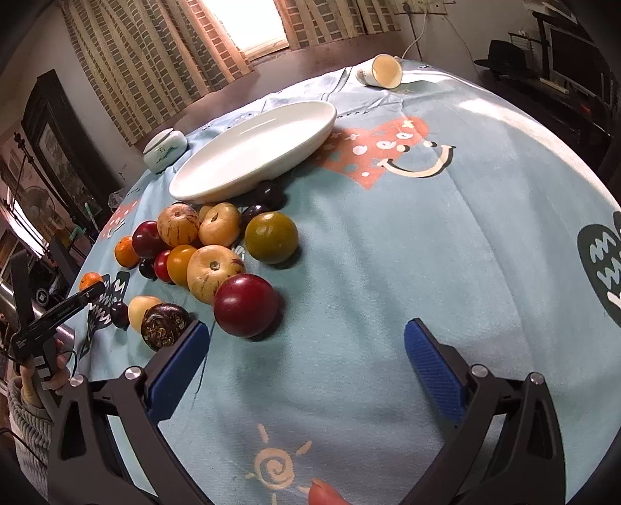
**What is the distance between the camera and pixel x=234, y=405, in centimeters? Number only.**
12.0

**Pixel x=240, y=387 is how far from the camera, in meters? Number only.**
0.128

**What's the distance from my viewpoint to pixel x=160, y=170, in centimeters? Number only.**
54.0

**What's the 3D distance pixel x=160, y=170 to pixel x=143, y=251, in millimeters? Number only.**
471

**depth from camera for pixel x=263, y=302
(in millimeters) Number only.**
134

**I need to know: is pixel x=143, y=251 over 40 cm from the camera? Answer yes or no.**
no

